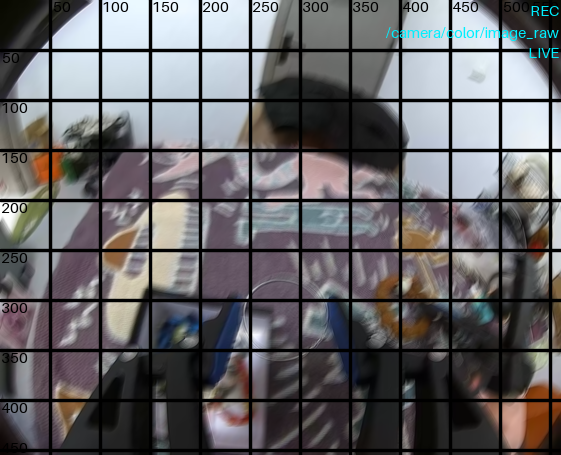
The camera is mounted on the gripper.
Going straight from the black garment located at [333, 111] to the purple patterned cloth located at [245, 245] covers 50 centimeters.
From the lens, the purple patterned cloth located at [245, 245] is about 26 centimeters away.
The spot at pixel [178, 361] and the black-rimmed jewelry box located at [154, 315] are 11 centimeters apart.
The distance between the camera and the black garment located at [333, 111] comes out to 52 centimeters.
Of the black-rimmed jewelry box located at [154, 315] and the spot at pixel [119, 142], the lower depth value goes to the black-rimmed jewelry box located at [154, 315].
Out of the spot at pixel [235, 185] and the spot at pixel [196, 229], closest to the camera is the spot at pixel [196, 229].
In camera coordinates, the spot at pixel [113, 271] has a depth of 20 centimeters.
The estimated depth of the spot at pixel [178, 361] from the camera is 6 centimeters.
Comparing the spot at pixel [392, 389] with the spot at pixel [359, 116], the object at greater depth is the spot at pixel [359, 116].
